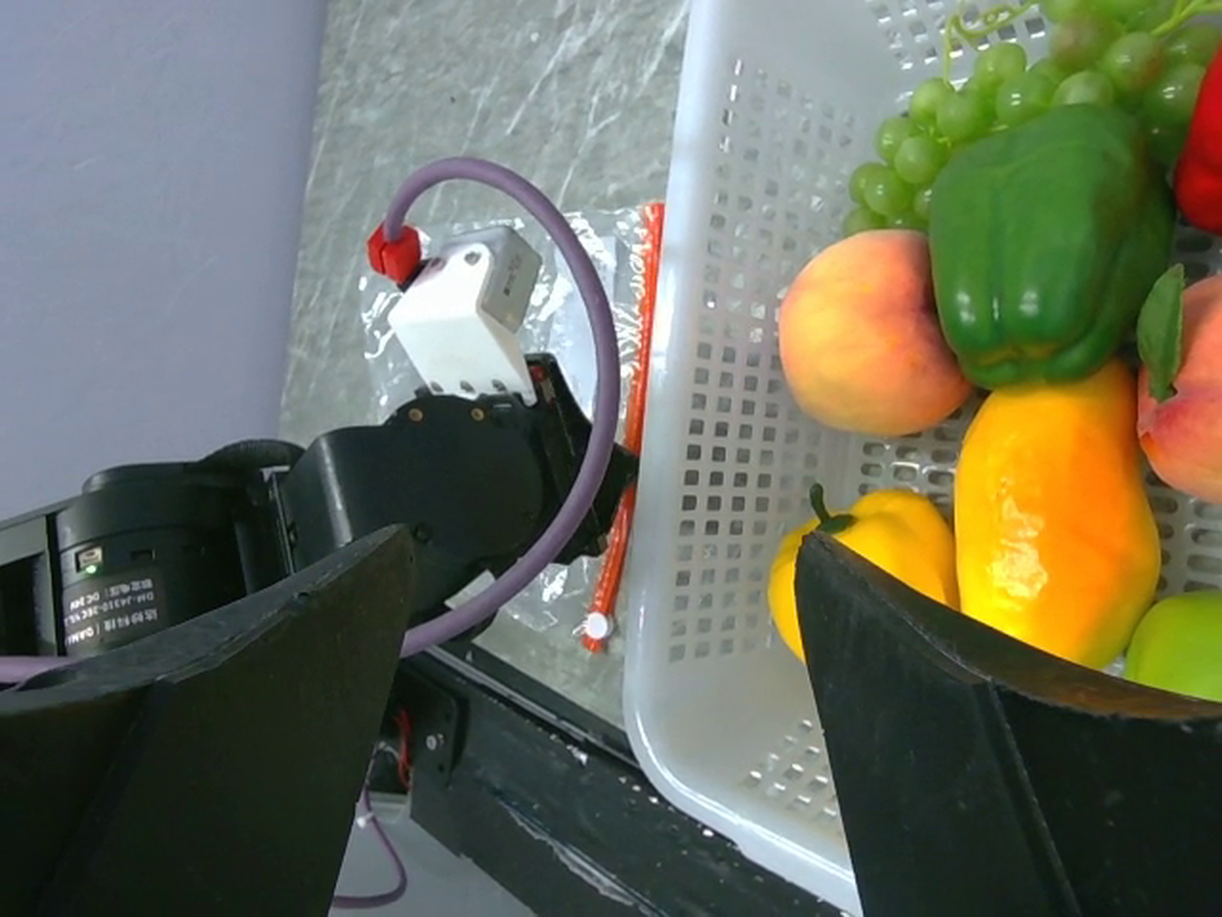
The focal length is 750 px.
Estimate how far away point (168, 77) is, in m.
0.67
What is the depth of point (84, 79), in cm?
62.7
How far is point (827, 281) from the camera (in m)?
0.28
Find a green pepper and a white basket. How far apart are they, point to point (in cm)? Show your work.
Green pepper: pixel (1054, 211), depth ~ 22.3 cm
White basket: pixel (791, 85), depth ~ 31.2 cm
Offset in the image plane ~ 10.1 cm
Depth offset = 31.2 - 22.3 = 8.9 cm
Straight-line distance = sqrt(offset in the image plane**2 + depth offset**2) = sqrt(10.1**2 + 8.9**2) = 13.5 cm
